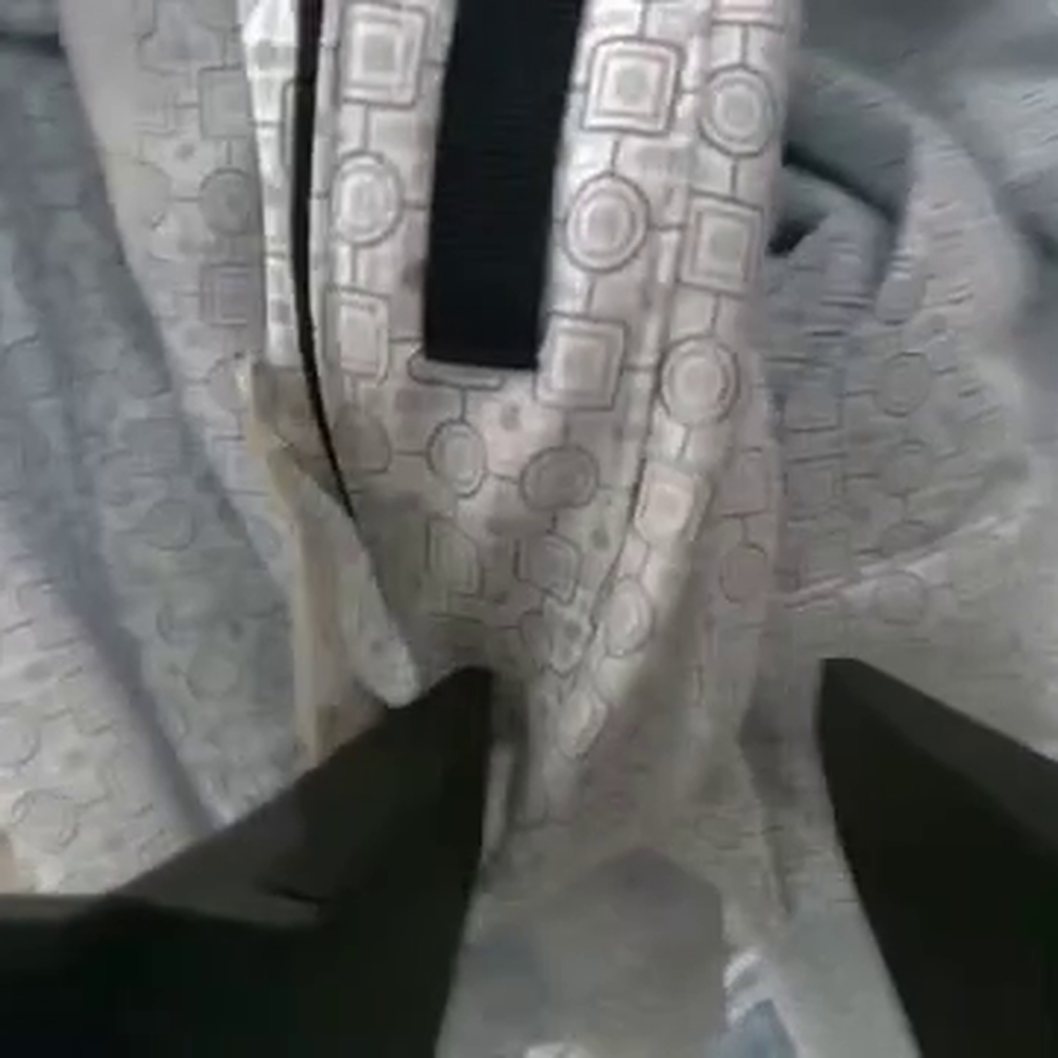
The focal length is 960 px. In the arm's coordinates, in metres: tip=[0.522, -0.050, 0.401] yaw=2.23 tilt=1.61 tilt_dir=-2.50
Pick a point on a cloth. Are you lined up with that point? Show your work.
Cloth: at (938, 459)
Spot straight below the gripper: (671, 704)
Gap right in the image ≈ 0.043 m
Gap up in the image ≈ 0.026 m
Image right, in the arm's axes = (cos(yaw), sin(yaw)) = (cos(2.23), sin(2.23)) = (-0.612, 0.790)
Image up, in the arm's axes = (-sin(yaw), cos(yaw)) = (-0.790, -0.612)
Move = gap right × image right + gap up × image up = 0.043 × (-0.612, 0.790) + 0.026 × (-0.790, -0.612) = (-0.047, 0.018) m
New position = tip + move = (0.522, -0.050) + (-0.047, 0.018) = (0.475, -0.032) m
Length of the move = √((-0.047)² + 0.018²) = 0.050 m
Lined up (within 0.02 m)? 0.050 ≥ 0.02, so no
